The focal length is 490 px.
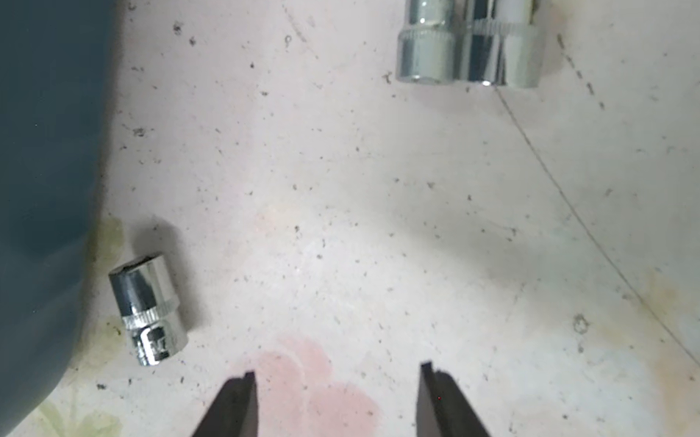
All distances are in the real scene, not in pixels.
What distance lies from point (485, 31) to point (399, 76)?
2.4 centimetres

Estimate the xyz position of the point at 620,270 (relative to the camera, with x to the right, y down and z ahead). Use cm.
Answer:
(7.2, 1.2, 14.0)

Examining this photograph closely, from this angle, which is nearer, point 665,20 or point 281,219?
point 665,20

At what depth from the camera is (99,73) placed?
14.5 cm

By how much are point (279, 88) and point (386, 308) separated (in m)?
0.070

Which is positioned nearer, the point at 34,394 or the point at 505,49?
the point at 505,49

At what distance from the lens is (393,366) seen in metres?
0.162

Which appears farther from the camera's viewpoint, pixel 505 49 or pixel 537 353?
pixel 537 353

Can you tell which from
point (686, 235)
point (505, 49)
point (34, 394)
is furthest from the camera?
point (34, 394)

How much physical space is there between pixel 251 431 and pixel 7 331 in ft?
0.257

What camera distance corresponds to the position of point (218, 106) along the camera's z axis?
0.498 ft

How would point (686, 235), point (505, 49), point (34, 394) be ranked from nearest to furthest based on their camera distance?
point (505, 49) → point (686, 235) → point (34, 394)

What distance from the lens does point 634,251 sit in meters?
0.138

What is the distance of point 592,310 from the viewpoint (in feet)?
0.473

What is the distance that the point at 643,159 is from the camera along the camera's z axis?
13.1 centimetres

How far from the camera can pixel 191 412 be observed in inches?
7.19

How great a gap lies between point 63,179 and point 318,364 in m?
0.094

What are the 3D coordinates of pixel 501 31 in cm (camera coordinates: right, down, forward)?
(3.5, -4.1, 11.1)

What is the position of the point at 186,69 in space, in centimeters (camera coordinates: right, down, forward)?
(-5.2, -4.5, 15.1)

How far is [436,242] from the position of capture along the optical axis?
0.487 ft

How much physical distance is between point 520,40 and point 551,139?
32 millimetres

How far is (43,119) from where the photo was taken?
0.123 m

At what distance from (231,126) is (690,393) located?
0.475 ft
